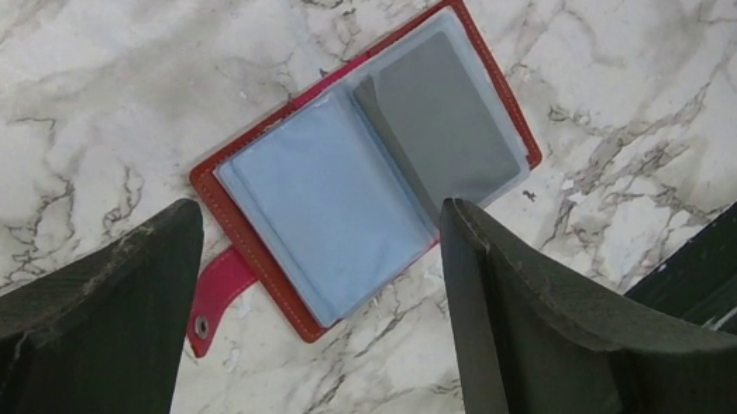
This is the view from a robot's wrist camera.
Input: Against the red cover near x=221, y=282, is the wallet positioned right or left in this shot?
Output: Right.
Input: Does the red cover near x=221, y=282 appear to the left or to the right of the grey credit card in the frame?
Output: Left.
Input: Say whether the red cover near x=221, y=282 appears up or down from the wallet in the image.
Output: Down.
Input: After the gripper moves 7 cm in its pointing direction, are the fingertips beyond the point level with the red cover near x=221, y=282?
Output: Yes.
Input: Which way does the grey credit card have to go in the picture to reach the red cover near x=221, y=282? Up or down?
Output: Down.
